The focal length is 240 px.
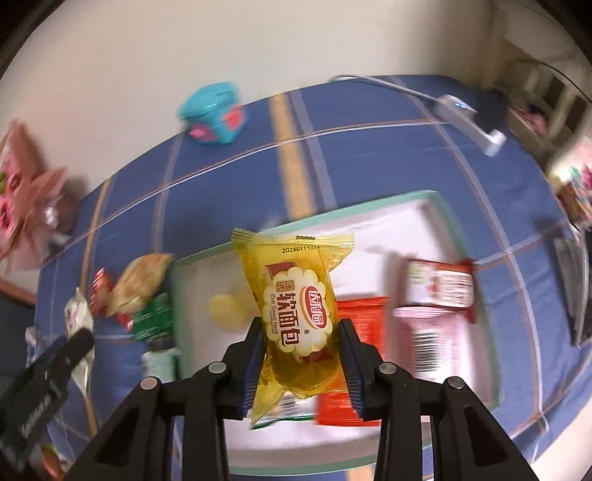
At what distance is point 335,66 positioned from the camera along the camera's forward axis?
0.346 m

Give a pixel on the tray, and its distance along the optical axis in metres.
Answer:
(440, 201), 0.202 metres

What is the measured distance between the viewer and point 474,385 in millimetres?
144

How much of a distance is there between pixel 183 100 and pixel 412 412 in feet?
1.638

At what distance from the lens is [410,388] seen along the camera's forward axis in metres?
0.058

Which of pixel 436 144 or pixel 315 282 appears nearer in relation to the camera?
pixel 315 282

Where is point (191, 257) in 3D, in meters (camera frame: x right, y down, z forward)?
(-0.112, 0.017, 0.233)

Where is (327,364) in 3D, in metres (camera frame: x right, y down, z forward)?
(0.015, 0.058, 0.098)

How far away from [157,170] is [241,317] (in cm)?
33.0

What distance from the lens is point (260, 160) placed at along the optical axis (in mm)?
308

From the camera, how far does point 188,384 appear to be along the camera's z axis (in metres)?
0.066

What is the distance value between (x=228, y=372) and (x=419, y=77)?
0.556m

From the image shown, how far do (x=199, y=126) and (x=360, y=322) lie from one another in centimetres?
33.9

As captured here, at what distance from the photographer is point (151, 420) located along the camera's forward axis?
0.043m

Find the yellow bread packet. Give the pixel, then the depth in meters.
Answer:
(300,313), 0.103 meters

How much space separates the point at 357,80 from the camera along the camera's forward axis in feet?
1.191

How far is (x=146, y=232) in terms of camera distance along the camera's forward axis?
0.997 feet

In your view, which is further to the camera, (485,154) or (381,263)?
(485,154)

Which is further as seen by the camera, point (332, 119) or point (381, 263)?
point (332, 119)
